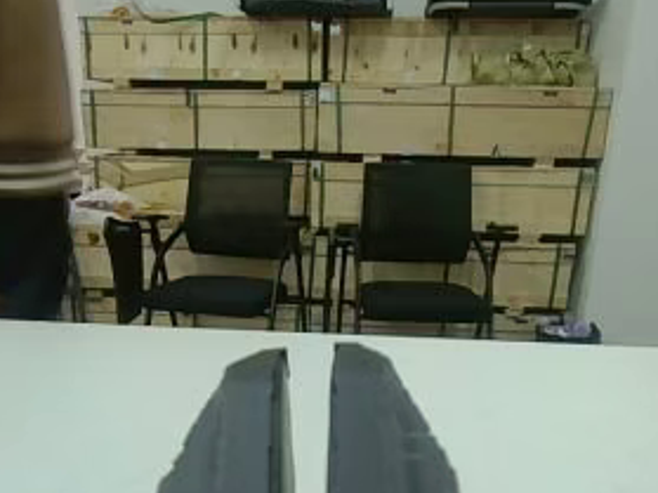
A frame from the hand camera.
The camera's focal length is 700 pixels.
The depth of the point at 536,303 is 2.78 meters.
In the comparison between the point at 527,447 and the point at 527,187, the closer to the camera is the point at 527,447.
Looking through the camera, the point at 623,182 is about 2.57 meters away.
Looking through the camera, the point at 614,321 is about 2.60 meters away.
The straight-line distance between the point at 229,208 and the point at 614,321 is 1.49 meters.
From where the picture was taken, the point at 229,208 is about 2.73 meters away.
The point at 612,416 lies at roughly 0.50 meters from the camera.
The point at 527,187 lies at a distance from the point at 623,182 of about 0.34 meters.
